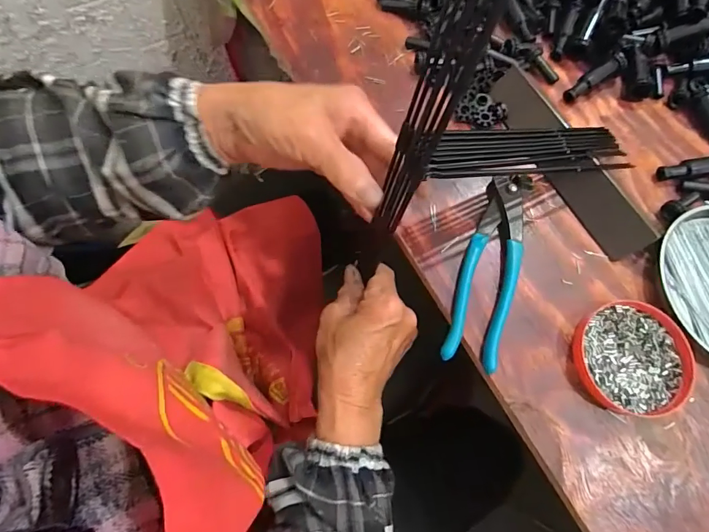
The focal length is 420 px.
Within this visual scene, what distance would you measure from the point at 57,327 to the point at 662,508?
379mm

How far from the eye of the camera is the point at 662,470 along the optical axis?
28.6cm

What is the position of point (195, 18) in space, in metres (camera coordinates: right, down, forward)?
(-0.270, -0.428, 0.729)

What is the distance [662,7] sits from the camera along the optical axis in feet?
1.30

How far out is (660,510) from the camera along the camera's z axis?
281mm

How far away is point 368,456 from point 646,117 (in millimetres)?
390

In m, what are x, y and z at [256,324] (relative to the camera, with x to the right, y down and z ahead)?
(-0.115, 0.069, 0.525)

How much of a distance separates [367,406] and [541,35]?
1.297ft

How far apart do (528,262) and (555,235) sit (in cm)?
3.5

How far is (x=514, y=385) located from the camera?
0.997 feet

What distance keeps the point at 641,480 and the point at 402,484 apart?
1.035ft

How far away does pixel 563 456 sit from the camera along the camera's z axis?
29.0cm

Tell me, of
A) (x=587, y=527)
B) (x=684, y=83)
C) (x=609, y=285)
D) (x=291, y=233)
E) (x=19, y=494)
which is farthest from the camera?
(x=291, y=233)

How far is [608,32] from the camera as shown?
0.37 meters

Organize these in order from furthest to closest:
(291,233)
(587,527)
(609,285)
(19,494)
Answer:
(291,233), (609,285), (587,527), (19,494)

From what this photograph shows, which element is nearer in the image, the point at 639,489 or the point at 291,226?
the point at 639,489

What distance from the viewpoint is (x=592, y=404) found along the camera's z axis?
0.30 m

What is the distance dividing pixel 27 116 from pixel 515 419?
383 mm

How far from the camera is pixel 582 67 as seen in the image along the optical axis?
0.39m

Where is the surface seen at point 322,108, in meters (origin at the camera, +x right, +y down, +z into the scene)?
(-0.020, -0.105, 0.276)

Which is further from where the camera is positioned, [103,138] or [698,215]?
[698,215]

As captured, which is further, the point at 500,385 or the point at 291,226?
the point at 291,226

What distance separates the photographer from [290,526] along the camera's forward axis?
300 millimetres
